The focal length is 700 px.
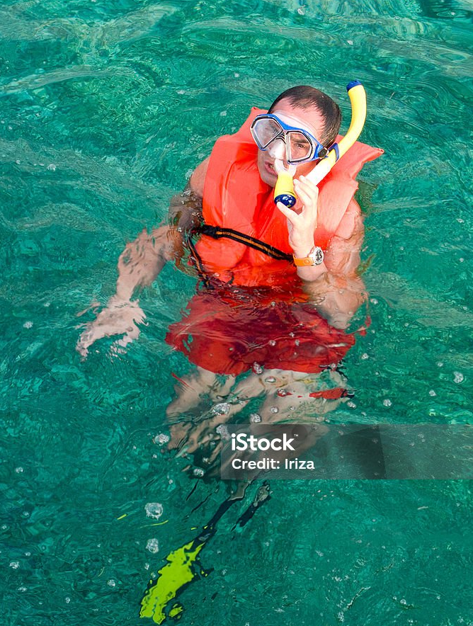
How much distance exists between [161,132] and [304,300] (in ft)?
7.94

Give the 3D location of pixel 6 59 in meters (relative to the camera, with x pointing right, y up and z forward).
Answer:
(-2.09, 2.30, 6.44)

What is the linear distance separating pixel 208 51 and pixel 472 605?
521 centimetres

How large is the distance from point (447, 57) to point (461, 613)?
5116 mm

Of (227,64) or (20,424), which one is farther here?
(227,64)

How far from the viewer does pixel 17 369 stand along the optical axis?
4.04m

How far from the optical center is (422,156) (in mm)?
5493

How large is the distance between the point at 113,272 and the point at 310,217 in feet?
5.26

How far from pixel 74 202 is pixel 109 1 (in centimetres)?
317

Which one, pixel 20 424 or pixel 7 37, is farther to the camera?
pixel 7 37

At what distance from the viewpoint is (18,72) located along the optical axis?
6331 mm

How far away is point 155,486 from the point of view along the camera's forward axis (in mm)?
3599

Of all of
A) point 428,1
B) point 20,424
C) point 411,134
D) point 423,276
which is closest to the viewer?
point 20,424

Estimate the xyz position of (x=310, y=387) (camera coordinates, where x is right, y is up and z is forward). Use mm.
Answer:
(410, -415, 3896)

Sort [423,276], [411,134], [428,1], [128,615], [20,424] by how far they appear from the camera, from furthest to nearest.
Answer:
1. [428,1]
2. [411,134]
3. [423,276]
4. [20,424]
5. [128,615]

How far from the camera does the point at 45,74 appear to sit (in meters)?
6.34

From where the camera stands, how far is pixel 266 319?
404 centimetres

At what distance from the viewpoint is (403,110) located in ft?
19.5

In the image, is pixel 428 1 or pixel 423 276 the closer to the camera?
pixel 423 276

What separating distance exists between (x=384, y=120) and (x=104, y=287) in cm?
283

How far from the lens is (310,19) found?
272 inches

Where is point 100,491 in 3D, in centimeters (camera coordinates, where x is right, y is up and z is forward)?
(-69, -91, 357)

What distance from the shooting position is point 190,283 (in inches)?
172
